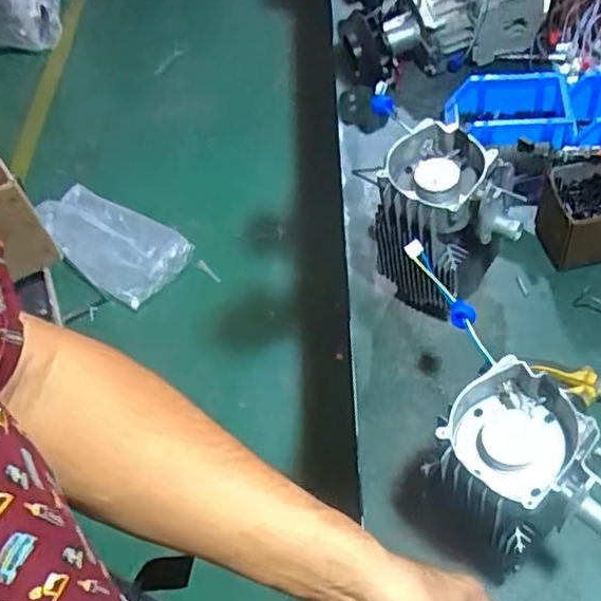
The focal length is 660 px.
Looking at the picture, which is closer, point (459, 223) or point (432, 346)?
point (459, 223)

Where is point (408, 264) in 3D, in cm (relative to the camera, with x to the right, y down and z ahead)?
(13.2, -4.2, 79.6)

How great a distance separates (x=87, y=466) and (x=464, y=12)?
0.927m

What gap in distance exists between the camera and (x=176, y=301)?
1.890m

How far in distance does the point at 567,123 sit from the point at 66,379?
2.687ft

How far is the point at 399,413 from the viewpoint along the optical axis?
2.582 ft

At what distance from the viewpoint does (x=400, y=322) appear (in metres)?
0.878

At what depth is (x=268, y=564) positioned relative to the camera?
410mm

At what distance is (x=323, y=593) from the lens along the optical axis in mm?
415

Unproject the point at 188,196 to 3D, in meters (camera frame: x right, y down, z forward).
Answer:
(-0.365, -0.343, 2.464)

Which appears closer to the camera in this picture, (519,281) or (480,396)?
(480,396)

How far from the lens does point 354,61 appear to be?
3.644ft

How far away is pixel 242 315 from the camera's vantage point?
77.82 inches

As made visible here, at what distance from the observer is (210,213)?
7.980 ft

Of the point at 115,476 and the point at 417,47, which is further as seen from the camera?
the point at 417,47

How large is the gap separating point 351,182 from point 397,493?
19.80 inches

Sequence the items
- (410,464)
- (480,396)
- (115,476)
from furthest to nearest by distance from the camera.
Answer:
(410,464), (480,396), (115,476)

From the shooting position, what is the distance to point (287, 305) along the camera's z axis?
6.323 ft

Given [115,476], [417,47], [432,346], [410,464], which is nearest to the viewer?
[115,476]

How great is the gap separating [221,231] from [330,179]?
412 millimetres

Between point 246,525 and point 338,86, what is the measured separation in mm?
924

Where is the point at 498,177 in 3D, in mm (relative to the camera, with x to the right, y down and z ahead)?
(213, -130, 702)

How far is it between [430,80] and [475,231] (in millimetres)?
526
